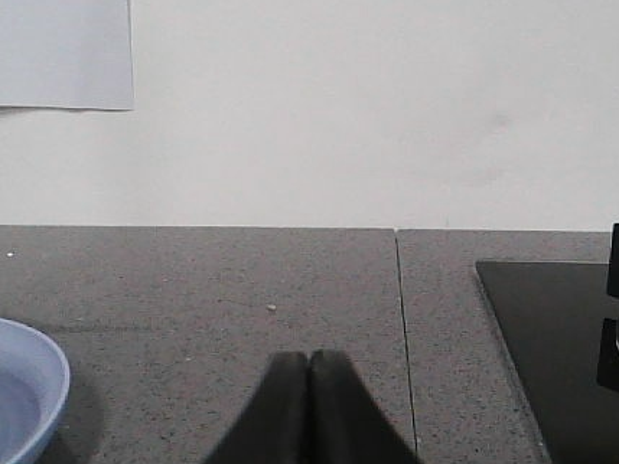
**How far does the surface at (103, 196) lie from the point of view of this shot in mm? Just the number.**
690

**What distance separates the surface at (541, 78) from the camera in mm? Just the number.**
621

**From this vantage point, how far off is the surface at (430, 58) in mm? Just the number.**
623

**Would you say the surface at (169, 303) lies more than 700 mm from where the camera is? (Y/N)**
N.

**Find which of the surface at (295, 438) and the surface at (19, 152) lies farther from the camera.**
surface at (19, 152)

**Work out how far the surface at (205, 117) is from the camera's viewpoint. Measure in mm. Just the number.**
658

